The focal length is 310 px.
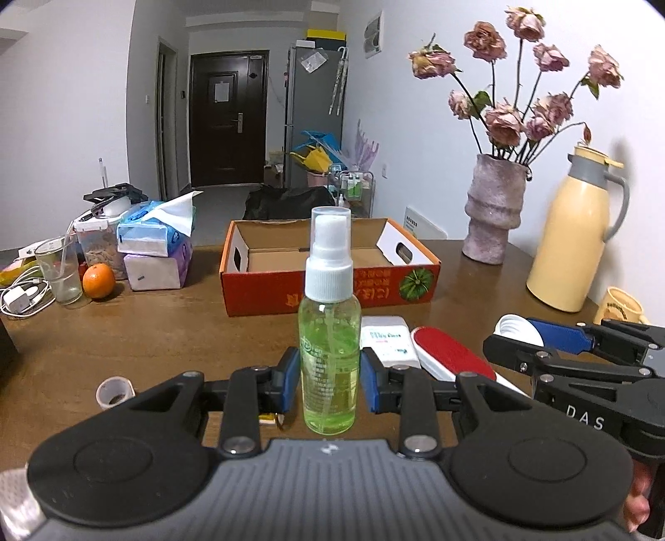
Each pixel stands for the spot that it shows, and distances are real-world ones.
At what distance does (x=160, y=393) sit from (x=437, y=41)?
1650 millimetres

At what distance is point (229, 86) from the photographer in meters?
3.797

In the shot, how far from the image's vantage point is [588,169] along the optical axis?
394 mm

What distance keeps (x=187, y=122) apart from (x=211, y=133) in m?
0.430

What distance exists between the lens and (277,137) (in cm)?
434.9

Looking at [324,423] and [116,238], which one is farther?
[116,238]

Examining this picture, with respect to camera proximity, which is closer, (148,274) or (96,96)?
(148,274)

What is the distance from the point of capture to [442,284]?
561mm

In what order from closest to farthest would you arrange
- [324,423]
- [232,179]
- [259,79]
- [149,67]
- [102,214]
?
[324,423] < [102,214] < [149,67] < [259,79] < [232,179]

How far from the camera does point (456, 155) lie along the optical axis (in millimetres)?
1171

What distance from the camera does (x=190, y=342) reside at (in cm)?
37.8

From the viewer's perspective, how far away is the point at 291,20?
3301 millimetres

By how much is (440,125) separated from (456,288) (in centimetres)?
104.2

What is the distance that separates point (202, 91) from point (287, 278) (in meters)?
4.676

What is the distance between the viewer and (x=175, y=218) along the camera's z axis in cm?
48.5

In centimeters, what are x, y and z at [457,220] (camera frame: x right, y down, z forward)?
(53.1, -23.8, 121.6)

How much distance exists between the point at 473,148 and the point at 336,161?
5.340 feet

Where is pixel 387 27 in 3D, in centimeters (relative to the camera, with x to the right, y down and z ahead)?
(38.3, -169.7, 158.3)

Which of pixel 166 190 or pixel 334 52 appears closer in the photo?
pixel 334 52

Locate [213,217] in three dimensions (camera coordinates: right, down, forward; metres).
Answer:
(-1.252, -0.633, 3.100)

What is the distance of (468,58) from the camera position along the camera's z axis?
3.094ft

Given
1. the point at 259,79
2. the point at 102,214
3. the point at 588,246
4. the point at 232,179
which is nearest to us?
the point at 588,246

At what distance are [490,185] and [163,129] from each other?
3945mm
